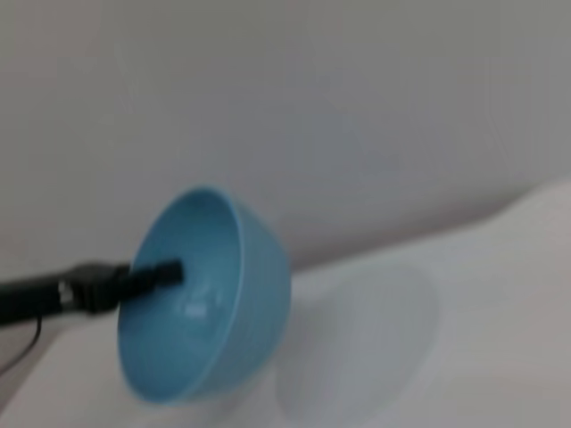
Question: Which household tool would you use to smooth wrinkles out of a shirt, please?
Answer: An iron

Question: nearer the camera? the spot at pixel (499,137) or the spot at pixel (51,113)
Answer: The spot at pixel (499,137).

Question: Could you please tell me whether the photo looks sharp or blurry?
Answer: Quite blurry

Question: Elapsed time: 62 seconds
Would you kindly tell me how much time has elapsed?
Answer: 62 seconds have elapsed.

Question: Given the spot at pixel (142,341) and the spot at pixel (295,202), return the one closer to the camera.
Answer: The spot at pixel (142,341).

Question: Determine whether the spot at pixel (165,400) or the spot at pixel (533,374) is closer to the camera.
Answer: The spot at pixel (533,374).

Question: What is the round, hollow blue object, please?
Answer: A bowl

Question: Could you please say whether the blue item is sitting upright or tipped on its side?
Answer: Tipped on its side

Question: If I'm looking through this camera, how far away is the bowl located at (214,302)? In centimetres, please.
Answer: ~45 centimetres.

